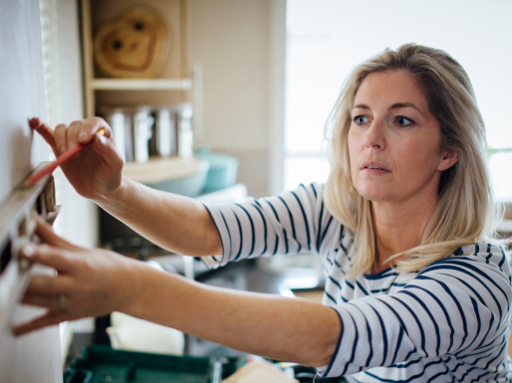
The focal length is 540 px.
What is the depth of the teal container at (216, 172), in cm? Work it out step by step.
Edges: (204, 146), (204, 192)
Actual size ~ 25.4 cm
Size in the image = 192 - 146 = 46 px
Depth = focal length * actual size / size in the image = 540 * 25.4 / 46 = 298.2 cm
